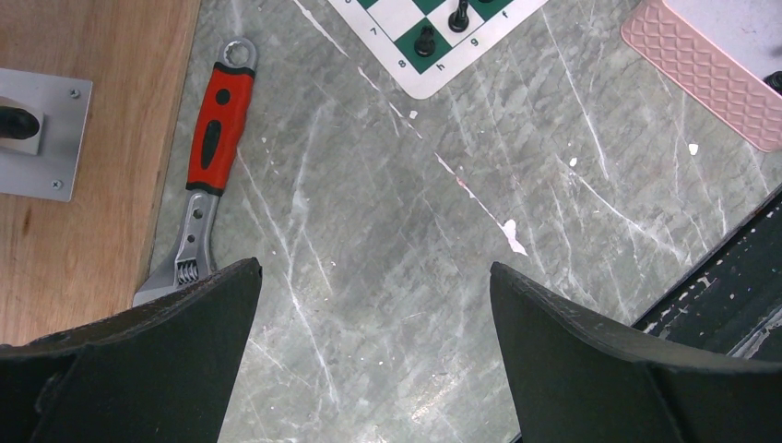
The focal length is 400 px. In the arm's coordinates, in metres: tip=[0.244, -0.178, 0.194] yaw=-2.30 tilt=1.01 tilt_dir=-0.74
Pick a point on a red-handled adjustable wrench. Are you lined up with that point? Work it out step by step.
Red-handled adjustable wrench: at (185, 267)
Spot straight below the gripper: (378, 271)
Offset right in the picture ≈ -0.154 m
Offset up in the picture ≈ 0.000 m
Picture right, in the arm's axes = (cos(yaw), sin(yaw)) = (cos(-2.30), sin(-2.30)) = (-0.666, -0.746)
Picture up, in the arm's axes = (-sin(yaw), cos(yaw)) = (0.746, -0.666)
Move = offset right · picture right + offset up · picture up = -0.154 · (-0.666, -0.746) + 0.000 · (0.746, -0.666) = (0.103, 0.115) m
Goal = tip + move = (0.244, -0.178) + (0.103, 0.115) = (0.347, -0.063) m
Distance to move = √(0.103² + 0.115²) = 0.154 m
Lined up (within 0.02 m)? 0.154 ≥ 0.02, so no
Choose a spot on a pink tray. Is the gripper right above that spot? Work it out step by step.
Pink tray: at (658, 32)
Spot straight below the gripper: (378, 271)
Offset right in the picture ≈ 0.223 m
Offset up in the picture ≈ 0.193 m
Picture right, in the arm's axes = (cos(yaw), sin(yaw)) = (cos(-2.30), sin(-2.30)) = (-0.666, -0.746)
Picture up, in the arm's axes = (-sin(yaw), cos(yaw)) = (0.746, -0.666)
Move = offset right · picture right + offset up · picture up = 0.223 · (-0.666, -0.746) + 0.193 · (0.746, -0.666) = (-0.005, -0.295) m
Goal = tip + move = (0.244, -0.178) + (-0.005, -0.295) = (0.239, -0.473) m
Distance to move = √((-0.005)² + (-0.295)²) = 0.295 m
Lined up (within 0.02 m)? 0.295 ≥ 0.02, so no
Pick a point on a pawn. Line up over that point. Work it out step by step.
Pawn: at (424, 41)
Spot straight below the gripper: (378, 271)
Offset right in the picture ≈ 0.037 m
Offset up in the picture ≈ 0.194 m
Picture right, in the arm's axes = (cos(yaw), sin(yaw)) = (cos(-2.30), sin(-2.30)) = (-0.666, -0.746)
Picture up, in the arm's axes = (-sin(yaw), cos(yaw)) = (0.746, -0.666)
Move = offset right · picture right + offset up · picture up = 0.037 · (-0.666, -0.746) + 0.194 · (0.746, -0.666) = (0.120, -0.157) m
Goal = tip + move = (0.244, -0.178) + (0.120, -0.157) = (0.364, -0.335) m
Distance to move = √(0.120² + (-0.157)²) = 0.198 m
Lined up before moving (within 0.02 m)? 0.198 ≥ 0.02, so no
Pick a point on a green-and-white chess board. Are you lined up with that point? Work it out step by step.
Green-and-white chess board: at (386, 22)
Spot straight below the gripper: (378, 271)
Offset right in the picture ≈ 0.004 m
Offset up in the picture ≈ 0.213 m
Picture right, in the arm's axes = (cos(yaw), sin(yaw)) = (cos(-2.30), sin(-2.30)) = (-0.666, -0.746)
Picture up, in the arm's axes = (-sin(yaw), cos(yaw)) = (0.746, -0.666)
Move = offset right · picture right + offset up · picture up = 0.004 · (-0.666, -0.746) + 0.213 · (0.746, -0.666) = (0.156, -0.145) m
Goal = tip + move = (0.244, -0.178) + (0.156, -0.145) = (0.400, -0.323) m
Distance to move = √(0.156² + (-0.145)²) = 0.213 m
Lined up (within 0.02 m)? 0.213 ≥ 0.02, so no
